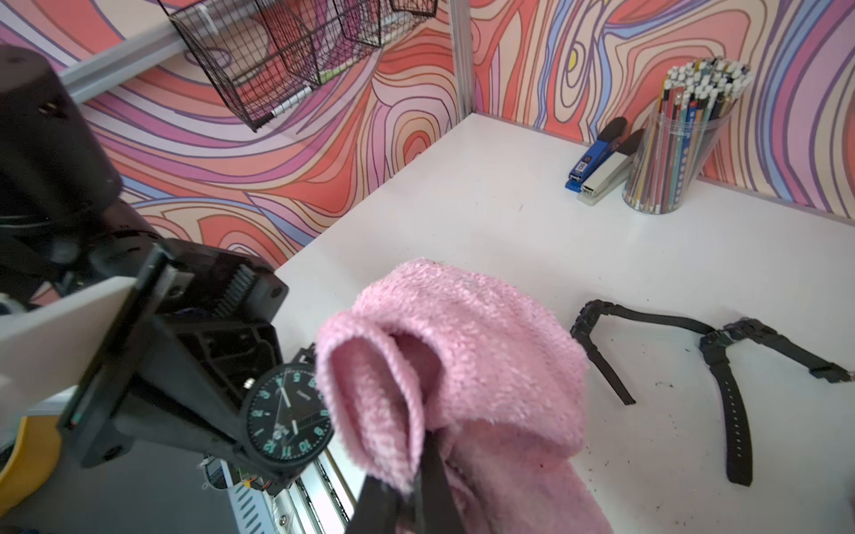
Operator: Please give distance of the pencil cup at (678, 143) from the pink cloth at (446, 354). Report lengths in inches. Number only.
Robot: 20.3
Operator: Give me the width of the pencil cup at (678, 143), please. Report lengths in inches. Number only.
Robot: 3.6
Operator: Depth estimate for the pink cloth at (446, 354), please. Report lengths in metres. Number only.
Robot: 0.080
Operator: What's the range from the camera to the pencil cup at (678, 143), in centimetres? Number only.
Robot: 41.0
